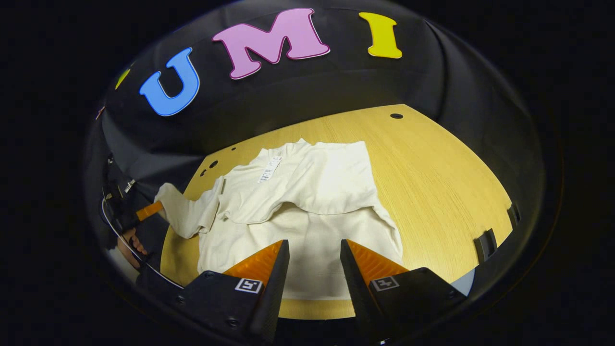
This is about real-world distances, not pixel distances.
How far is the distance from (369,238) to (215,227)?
1.253ft

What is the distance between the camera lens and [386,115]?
566mm

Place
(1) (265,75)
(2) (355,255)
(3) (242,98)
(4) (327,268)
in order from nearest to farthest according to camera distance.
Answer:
1. (2) (355,255)
2. (4) (327,268)
3. (1) (265,75)
4. (3) (242,98)

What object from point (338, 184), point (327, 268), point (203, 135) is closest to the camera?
point (327, 268)

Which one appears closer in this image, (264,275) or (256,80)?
(264,275)

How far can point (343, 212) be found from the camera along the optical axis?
291 millimetres

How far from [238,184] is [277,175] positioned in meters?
0.15

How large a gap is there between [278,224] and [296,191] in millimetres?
95

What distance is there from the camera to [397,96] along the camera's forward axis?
1.880 ft

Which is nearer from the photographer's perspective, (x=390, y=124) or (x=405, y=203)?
(x=405, y=203)

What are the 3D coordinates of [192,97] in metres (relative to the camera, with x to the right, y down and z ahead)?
(-0.447, -0.349, 0.387)

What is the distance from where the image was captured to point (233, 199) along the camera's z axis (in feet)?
1.33

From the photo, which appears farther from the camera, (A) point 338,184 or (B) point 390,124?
(B) point 390,124

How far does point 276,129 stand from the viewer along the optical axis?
70.6cm

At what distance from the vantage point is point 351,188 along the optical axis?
0.33m

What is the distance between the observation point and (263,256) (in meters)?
0.12

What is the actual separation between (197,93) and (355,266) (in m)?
0.70

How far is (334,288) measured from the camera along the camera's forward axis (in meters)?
0.18

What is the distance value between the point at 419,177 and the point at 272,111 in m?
0.60

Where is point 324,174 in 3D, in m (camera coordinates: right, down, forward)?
(0.040, -0.006, 0.380)

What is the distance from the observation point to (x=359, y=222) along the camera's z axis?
269mm

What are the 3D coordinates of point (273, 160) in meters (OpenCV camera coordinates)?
(-0.115, -0.063, 0.499)

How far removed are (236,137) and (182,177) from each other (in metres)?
0.42
